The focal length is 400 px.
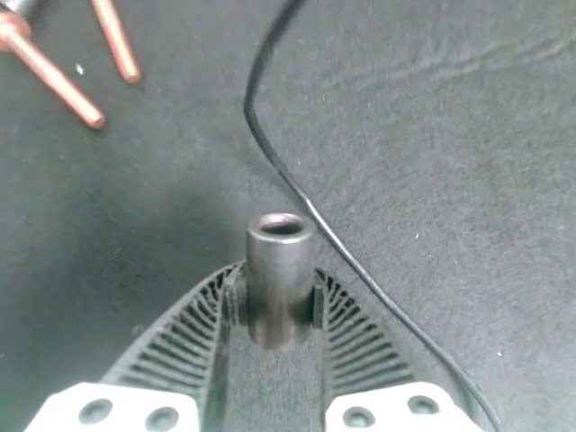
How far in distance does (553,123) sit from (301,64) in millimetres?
120

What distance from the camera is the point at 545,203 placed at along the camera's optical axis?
0.180m

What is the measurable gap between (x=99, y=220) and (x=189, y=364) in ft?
0.424

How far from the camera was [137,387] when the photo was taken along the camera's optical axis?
79mm

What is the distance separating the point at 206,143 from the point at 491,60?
0.141m

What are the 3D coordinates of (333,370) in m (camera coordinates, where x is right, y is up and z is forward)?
(0.007, -0.033, 0.087)

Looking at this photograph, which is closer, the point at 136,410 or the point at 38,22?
the point at 136,410

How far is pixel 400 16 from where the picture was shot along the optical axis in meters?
0.199

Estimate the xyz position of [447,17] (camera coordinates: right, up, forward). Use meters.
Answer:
(0.072, 0.096, 0.197)

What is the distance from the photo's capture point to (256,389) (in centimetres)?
17.5

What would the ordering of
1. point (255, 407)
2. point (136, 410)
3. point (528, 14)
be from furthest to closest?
point (528, 14), point (255, 407), point (136, 410)

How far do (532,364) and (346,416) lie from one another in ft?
0.438

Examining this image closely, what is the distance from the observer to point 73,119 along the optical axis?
202mm

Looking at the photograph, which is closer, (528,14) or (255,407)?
(255,407)

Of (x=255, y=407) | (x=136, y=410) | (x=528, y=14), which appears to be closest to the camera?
(x=136, y=410)

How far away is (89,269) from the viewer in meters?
0.188

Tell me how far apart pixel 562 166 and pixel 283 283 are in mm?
147

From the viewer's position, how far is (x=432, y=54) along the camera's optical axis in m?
0.195

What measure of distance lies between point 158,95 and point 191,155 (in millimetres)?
35

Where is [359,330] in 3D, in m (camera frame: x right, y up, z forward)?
(0.015, -0.028, 0.098)

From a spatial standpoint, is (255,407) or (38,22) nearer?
(255,407)

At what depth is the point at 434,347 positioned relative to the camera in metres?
0.172

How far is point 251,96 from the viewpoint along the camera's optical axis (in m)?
0.197
